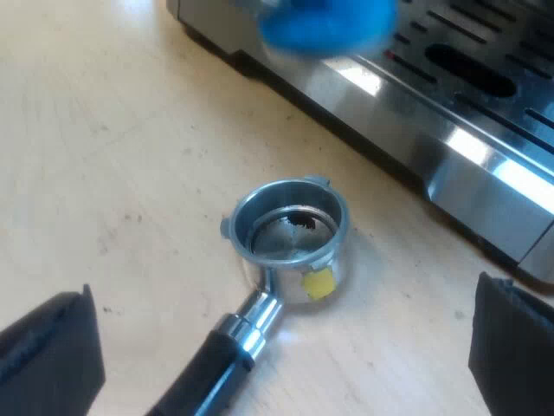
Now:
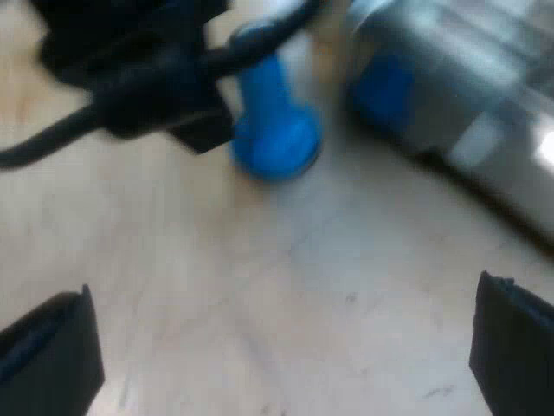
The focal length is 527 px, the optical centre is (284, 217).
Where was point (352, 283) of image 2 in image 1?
[186, 148]
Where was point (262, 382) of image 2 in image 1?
[122, 209]
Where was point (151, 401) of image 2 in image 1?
[37, 228]
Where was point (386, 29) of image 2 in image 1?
out of view
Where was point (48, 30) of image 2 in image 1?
out of view
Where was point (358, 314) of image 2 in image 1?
[190, 165]
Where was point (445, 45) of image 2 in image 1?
out of view
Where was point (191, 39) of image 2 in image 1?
moved
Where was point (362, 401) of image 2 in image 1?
[191, 214]
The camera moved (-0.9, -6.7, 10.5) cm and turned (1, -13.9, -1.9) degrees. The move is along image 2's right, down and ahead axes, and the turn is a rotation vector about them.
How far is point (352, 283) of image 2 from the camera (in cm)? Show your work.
In image 1: (186, 148)
Lens distortion: small
Without the rotation = (186, 148) rotated by (-1, 13.9, 1.9) degrees = (317, 157)
Disparity in y = 157 - 283 = -126 px
Pixels from centre = 157 - 217 = -60 px
Depth = (focal length * move down - pixels from centre * move ahead) / disparity = (527 * (-6.7) - (-60) * 10.5) / (-126) = (-3530.9 - (-630)) / (-126) = -2900.9 / (-126) = 23.0 cm
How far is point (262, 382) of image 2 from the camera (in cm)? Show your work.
In image 1: (122, 209)
Lens distortion: small
Without the rotation = (122, 209) rotated by (-1, 13.9, 1.9) degrees = (255, 215)
Disparity in y = 215 - 382 = -167 px
Pixels from centre = 215 - 217 = -2 px
Depth = (focal length * move down - pixels from centre * move ahead) / disparity = (527 * (-6.7) - (-2) * 10.5) / (-167) = (-3530.9 - (-21)) / (-167) = -3509.9 / (-167) = 21.0 cm
